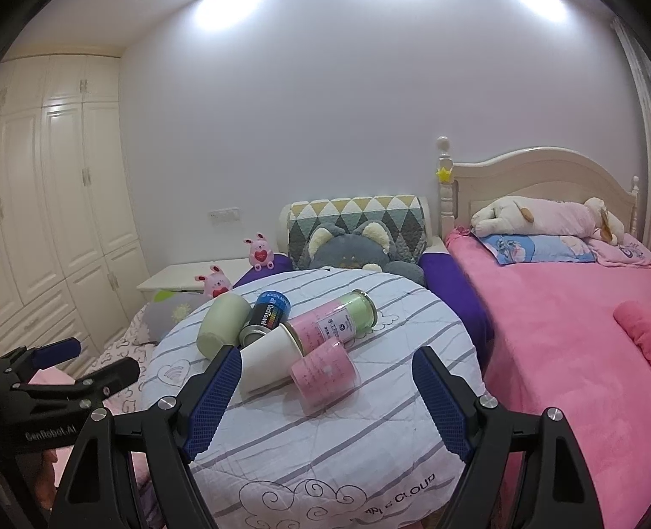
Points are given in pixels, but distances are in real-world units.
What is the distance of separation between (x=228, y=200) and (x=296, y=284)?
112.0 centimetres

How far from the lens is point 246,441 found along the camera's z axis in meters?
0.233

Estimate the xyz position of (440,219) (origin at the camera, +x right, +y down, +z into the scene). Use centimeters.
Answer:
(59.9, -24.2, 126.9)

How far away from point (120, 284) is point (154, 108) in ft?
4.384

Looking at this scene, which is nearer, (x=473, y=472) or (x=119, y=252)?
(x=473, y=472)

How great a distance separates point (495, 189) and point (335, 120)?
2.948 ft

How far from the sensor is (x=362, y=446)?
21.7 cm

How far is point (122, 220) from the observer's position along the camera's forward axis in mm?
1606

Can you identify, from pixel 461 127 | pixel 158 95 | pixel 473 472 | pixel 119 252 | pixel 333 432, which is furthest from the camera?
pixel 119 252

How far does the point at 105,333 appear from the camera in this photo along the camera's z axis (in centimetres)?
138.2

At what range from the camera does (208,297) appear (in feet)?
2.636

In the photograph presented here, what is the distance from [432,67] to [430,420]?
1.447 meters

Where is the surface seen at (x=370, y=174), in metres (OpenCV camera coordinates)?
(0.228, -0.461, 1.278)

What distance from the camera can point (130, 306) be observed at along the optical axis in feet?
5.414

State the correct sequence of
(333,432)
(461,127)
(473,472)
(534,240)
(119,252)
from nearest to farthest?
(473,472) → (333,432) → (534,240) → (461,127) → (119,252)

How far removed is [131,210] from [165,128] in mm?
763

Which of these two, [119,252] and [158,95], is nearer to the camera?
[158,95]

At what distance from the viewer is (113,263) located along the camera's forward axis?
1518 millimetres

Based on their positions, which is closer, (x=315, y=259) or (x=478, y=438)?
(x=478, y=438)

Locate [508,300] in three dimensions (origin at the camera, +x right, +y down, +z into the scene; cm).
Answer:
(56.2, 10.2, 65.8)

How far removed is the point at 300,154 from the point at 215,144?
21.45 inches

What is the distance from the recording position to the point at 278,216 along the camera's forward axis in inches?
58.16

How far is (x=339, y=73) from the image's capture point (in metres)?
1.087
